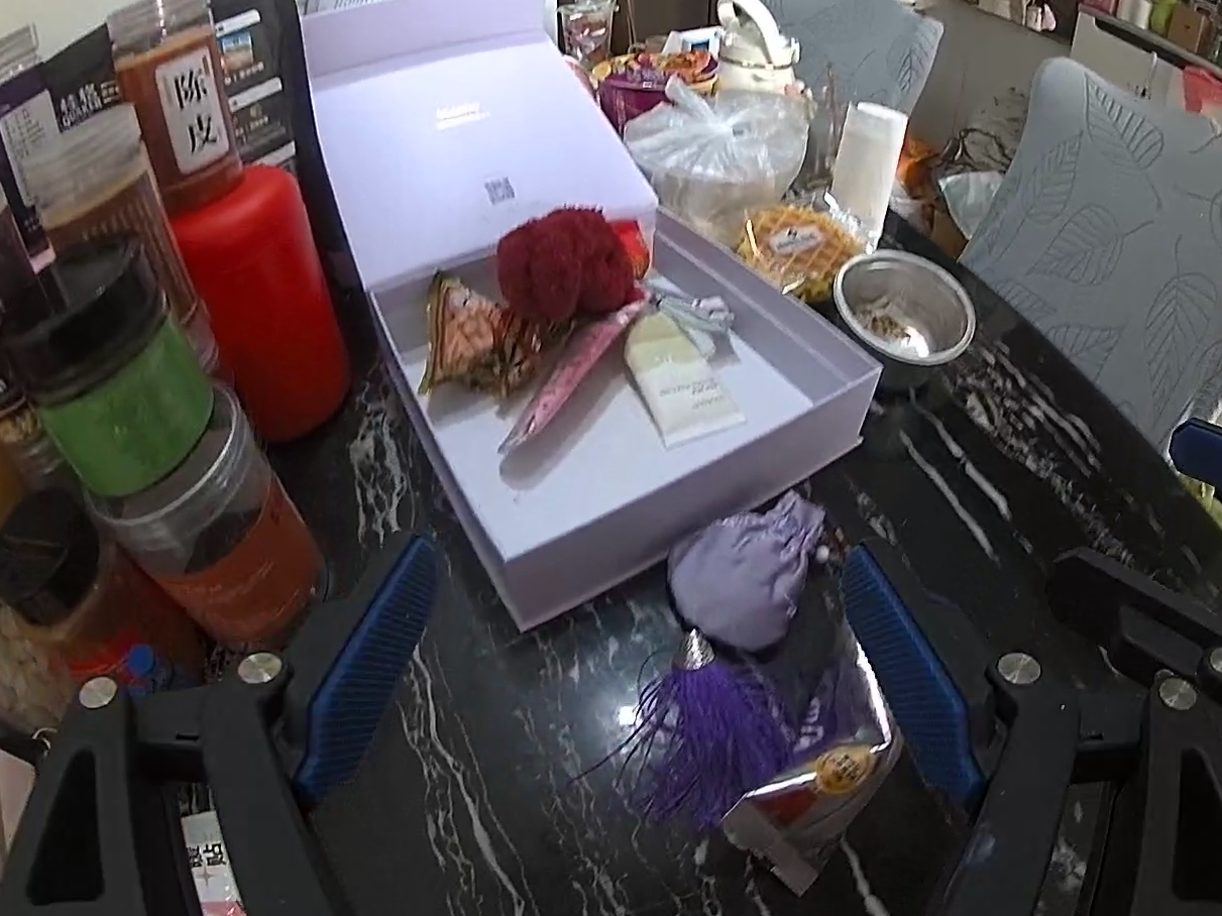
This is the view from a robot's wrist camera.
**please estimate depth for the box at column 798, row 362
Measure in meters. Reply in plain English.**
Seen from the camera, the box at column 798, row 362 lies at a depth of 0.376 meters.

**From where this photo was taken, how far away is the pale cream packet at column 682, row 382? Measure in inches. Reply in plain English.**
Along the camera's viewing axis, the pale cream packet at column 682, row 382 is 14.5 inches out.

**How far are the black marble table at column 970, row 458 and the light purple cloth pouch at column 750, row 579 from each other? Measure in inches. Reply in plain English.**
The distance from the black marble table at column 970, row 458 to the light purple cloth pouch at column 750, row 579 is 7.5 inches.

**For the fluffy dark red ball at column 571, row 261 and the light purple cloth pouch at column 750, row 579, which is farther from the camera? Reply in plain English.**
Comparing how far the fluffy dark red ball at column 571, row 261 and the light purple cloth pouch at column 750, row 579 are from the camera, the farther is the fluffy dark red ball.

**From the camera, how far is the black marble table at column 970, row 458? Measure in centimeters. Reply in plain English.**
Seen from the camera, the black marble table at column 970, row 458 lies at a depth of 34.4 centimeters.

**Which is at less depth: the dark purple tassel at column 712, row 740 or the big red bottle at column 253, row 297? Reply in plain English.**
Depth-wise, of the dark purple tassel at column 712, row 740 and the big red bottle at column 253, row 297, the nearer is the dark purple tassel.

